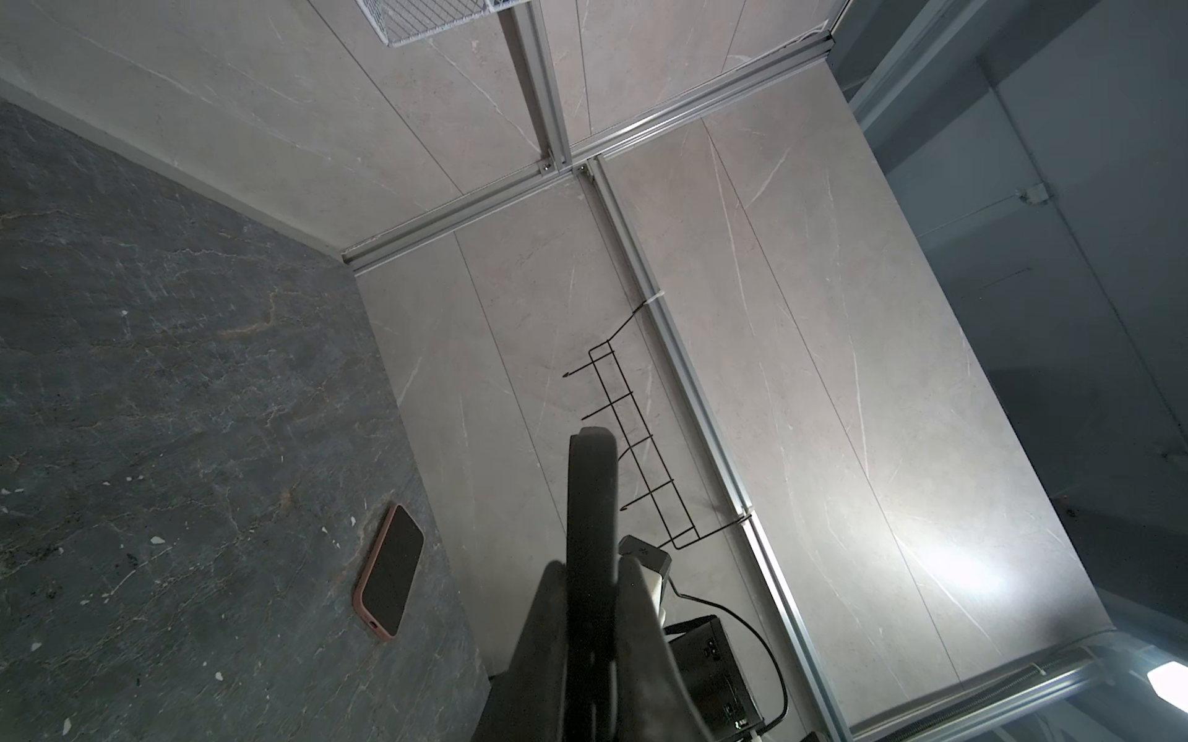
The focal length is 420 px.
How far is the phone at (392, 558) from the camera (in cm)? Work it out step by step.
Actual size ≈ 14.9 cm
Edges: (370, 628), (407, 512)
Size in pixels = √((407 − 370)² + (628 − 512)²) = 122 px
Depth = focal length × actual size / size in pixels = 420 × 14.9 / 122 = 51.3 cm
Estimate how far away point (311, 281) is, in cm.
60.6
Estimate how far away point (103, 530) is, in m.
0.277
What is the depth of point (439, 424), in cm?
76.1
